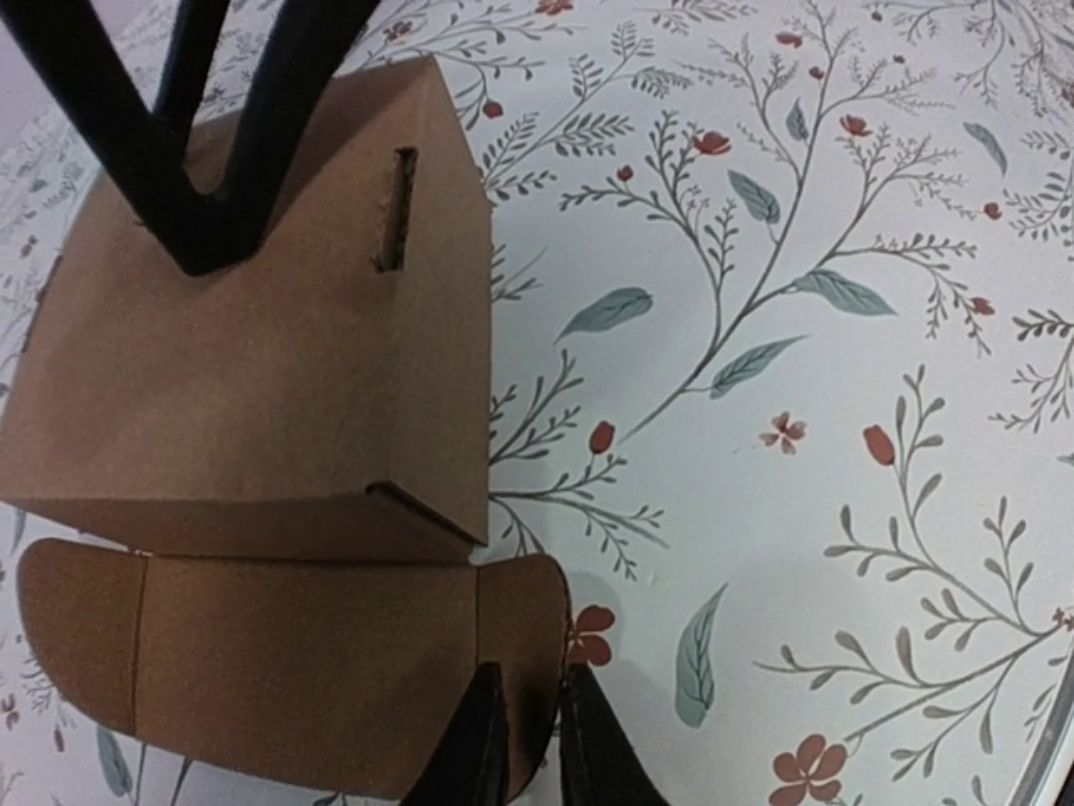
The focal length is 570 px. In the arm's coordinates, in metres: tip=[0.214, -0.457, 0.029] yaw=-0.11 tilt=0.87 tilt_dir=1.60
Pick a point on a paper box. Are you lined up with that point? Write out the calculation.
Paper box: at (265, 423)
Spot straight below the gripper: (552, 679)
Gap right in the image ≈ -0.037 m
Gap up in the image ≈ 0.039 m
Image right, in the arm's axes = (cos(yaw), sin(yaw)) = (cos(-0.11), sin(-0.11)) = (0.994, -0.110)
Image up, in the arm's axes = (-sin(yaw), cos(yaw)) = (0.110, 0.994)
Move = gap right × image right + gap up × image up = -0.037 × (0.994, -0.110) + 0.039 × (0.110, 0.994) = (-0.032, 0.043) m
Target = tip + move = (0.214, -0.457) + (-0.032, 0.043) = (0.182, -0.414) m
Length of the move = √((-0.032)² + 0.043²) = 0.054 m
Lined up (within 0.02 m)? 0.054 ≥ 0.02, so no
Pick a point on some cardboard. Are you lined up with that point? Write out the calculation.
Cardboard: at (319, 675)
Spot straight below the gripper: (552, 679)
Gap right in the image ≈ -0.053 m
Gap up in the image ≈ -0.003 m
Image right, in the arm's axes = (cos(yaw), sin(yaw)) = (cos(-0.11), sin(-0.11)) = (0.994, -0.110)
Image up, in the arm's axes = (-sin(yaw), cos(yaw)) = (0.110, 0.994)
Move = gap right × image right + gap up × image up = -0.053 × (0.994, -0.110) + (-0.003) × (0.110, 0.994) = (-0.053, 0.003) m
Target = tip + move = (0.214, -0.457) + (-0.053, 0.003) = (0.161, -0.454) m
Length of the move = √((-0.053)² + 0.003²) = 0.053 m
Lined up (within 0.02 m)? 0.053 ≥ 0.02, so no
